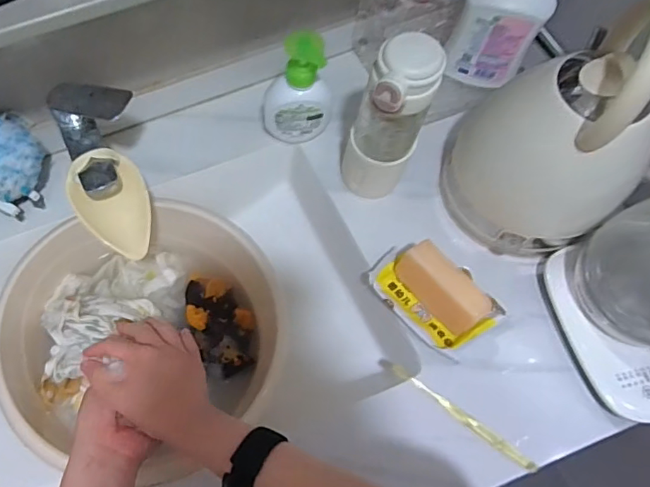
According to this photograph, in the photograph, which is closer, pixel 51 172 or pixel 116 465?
pixel 116 465

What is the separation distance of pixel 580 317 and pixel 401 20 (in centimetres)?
42.0

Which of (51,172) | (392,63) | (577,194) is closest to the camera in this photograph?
(392,63)

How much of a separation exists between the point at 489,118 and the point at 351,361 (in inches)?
13.37

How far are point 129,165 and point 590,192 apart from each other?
490 mm

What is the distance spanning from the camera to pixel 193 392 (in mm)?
428

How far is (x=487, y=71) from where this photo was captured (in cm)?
74.4

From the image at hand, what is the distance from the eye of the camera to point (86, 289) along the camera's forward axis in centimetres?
66.2

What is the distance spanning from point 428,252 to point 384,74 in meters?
0.197

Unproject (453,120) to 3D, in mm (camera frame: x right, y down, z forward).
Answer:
(163, -162, 750)

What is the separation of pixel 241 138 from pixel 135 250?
248 millimetres

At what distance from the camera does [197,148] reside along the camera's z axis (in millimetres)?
708

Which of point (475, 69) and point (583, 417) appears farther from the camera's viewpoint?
point (475, 69)

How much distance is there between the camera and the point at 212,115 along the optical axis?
73.2cm

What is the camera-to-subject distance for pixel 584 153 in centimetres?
56.3

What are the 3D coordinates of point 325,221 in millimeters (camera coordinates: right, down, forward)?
(-4, -29, 722)

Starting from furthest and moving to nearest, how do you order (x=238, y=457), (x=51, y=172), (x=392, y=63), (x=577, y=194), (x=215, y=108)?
(x=215, y=108) > (x=51, y=172) > (x=577, y=194) > (x=392, y=63) > (x=238, y=457)

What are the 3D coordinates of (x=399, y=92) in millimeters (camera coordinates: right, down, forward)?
(65, -142, 524)

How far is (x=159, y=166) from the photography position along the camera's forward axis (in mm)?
684

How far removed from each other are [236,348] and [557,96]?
44.7cm

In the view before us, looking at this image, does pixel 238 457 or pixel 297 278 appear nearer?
pixel 238 457

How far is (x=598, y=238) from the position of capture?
0.612 m

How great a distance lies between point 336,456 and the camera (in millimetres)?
545
